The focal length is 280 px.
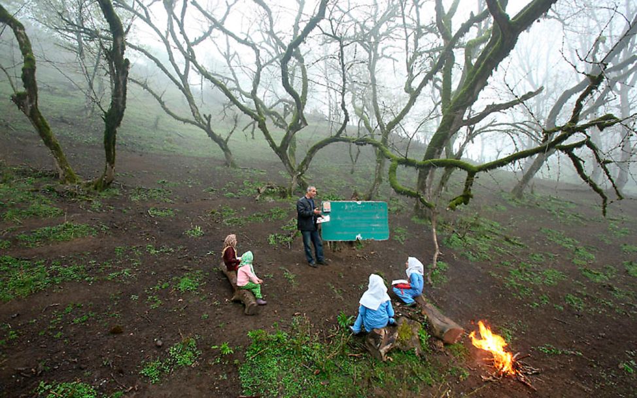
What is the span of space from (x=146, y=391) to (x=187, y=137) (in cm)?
2035

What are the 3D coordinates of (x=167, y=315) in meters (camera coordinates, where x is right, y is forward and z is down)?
(-2.43, 4.53, 1.86)

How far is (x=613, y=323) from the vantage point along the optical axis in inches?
255

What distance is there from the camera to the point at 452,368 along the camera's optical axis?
4.48 m

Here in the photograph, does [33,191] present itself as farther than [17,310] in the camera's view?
Yes

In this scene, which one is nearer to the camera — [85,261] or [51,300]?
[51,300]

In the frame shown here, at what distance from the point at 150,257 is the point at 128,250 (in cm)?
56

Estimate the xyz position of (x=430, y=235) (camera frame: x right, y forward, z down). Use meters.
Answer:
(4.03, 10.23, 1.34)

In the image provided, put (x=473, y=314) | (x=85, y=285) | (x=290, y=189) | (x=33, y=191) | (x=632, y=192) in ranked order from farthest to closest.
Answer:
(x=632, y=192), (x=290, y=189), (x=33, y=191), (x=473, y=314), (x=85, y=285)

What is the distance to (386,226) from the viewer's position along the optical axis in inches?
267

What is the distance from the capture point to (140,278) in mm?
5297

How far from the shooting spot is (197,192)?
10.8 m

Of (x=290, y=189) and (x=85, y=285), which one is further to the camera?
(x=290, y=189)

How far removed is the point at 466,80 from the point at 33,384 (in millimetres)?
11834

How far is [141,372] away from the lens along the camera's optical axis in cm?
350

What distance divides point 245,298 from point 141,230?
4037 mm

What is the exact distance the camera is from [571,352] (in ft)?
17.6

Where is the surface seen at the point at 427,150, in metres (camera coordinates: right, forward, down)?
(3.93, 10.21, -1.74)

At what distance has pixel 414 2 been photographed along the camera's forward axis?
11625 millimetres

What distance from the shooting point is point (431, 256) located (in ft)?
28.3

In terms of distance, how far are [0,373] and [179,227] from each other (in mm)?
4725

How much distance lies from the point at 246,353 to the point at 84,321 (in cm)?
242

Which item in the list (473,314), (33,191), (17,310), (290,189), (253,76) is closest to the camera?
(17,310)
